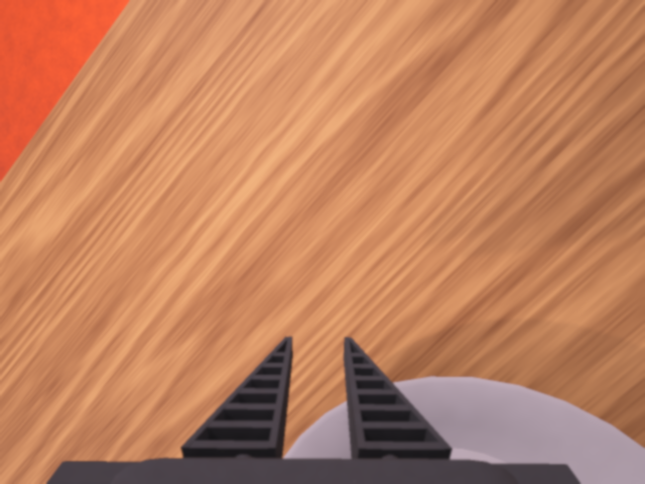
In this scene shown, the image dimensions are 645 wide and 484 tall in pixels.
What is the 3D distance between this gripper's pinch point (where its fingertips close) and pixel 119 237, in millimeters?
163

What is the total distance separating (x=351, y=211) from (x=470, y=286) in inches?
2.90

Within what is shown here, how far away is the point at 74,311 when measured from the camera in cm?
21.2

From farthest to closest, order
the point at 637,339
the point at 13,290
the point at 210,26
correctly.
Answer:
the point at 13,290
the point at 210,26
the point at 637,339

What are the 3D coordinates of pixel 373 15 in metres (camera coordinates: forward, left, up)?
(0.172, -0.029, 0.127)

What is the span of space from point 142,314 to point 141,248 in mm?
43

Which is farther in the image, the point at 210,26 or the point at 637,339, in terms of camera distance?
the point at 210,26

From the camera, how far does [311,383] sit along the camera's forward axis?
0.175m

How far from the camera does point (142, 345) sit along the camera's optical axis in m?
0.200

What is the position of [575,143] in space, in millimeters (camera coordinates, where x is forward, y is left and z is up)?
(149, -123, 48)

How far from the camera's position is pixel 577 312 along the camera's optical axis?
0.148 meters

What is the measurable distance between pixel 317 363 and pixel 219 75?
185 mm

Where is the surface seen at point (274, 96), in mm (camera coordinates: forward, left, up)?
(183, 29, 87)

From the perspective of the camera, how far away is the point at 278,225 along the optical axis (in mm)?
181

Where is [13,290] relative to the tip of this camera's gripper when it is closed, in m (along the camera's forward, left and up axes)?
(0.099, 0.225, 0.007)

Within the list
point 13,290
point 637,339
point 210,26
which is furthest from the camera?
point 13,290

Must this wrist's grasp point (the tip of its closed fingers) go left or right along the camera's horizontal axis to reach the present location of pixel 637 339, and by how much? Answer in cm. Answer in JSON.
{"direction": "right", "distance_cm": 14.8}

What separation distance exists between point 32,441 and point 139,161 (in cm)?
21.3

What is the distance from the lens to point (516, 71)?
0.155 m

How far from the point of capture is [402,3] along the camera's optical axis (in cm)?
16.8

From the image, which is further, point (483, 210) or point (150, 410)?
point (150, 410)

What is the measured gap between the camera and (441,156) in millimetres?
162

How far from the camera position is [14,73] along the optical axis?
1.196 meters

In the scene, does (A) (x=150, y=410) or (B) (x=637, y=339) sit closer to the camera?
(B) (x=637, y=339)

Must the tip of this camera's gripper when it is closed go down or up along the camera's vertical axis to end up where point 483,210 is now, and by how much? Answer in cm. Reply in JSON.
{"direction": "up", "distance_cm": 5.9}

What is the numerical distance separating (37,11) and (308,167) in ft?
5.571
